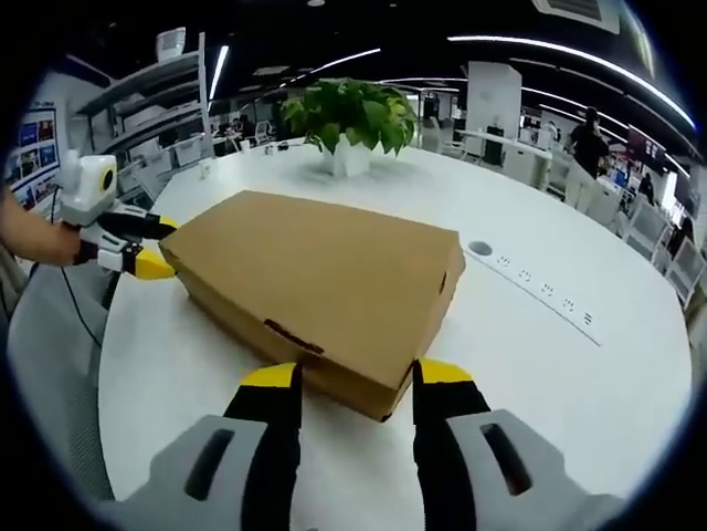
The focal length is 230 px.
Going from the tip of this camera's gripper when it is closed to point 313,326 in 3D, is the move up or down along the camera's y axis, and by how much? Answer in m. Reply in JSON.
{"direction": "up", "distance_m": 0.022}

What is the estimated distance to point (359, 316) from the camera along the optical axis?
119mm

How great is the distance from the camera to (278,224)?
0.203 m

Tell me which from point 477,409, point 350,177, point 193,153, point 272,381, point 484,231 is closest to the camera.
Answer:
point 477,409

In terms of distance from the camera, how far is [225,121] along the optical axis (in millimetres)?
4880

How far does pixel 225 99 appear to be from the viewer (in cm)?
454.1

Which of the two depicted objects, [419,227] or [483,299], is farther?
[483,299]

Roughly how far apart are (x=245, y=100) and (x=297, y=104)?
657.5 cm

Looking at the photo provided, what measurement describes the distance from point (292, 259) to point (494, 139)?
11.314ft

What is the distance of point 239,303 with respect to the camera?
0.128 metres

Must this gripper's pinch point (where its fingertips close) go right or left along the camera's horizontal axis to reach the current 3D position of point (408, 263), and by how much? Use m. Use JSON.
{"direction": "right", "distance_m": 0.023}

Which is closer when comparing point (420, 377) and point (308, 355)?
point (420, 377)

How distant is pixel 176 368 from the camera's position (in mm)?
175

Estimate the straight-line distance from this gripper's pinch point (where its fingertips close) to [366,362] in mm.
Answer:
33

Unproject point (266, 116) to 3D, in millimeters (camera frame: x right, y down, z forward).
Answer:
(-2364, -3887, 5062)

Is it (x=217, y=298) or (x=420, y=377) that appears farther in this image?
(x=217, y=298)

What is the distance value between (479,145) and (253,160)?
439.3cm

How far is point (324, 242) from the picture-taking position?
173 millimetres

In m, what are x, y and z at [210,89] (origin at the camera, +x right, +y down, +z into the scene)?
(-3.913, -4.673, 4.075)

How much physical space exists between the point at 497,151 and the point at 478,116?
1235 mm

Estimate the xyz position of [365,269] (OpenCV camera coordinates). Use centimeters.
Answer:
(0.6, 0.5, 14.8)

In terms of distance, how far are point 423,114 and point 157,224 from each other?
6494 millimetres

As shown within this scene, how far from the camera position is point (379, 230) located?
0.182 metres

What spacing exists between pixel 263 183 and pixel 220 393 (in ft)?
2.038

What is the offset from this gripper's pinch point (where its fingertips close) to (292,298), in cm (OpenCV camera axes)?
(-4.8, -3.4, 0.3)

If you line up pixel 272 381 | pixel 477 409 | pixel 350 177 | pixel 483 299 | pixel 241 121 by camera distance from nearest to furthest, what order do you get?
pixel 477 409 → pixel 272 381 → pixel 483 299 → pixel 350 177 → pixel 241 121

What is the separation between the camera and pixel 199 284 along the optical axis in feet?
0.544
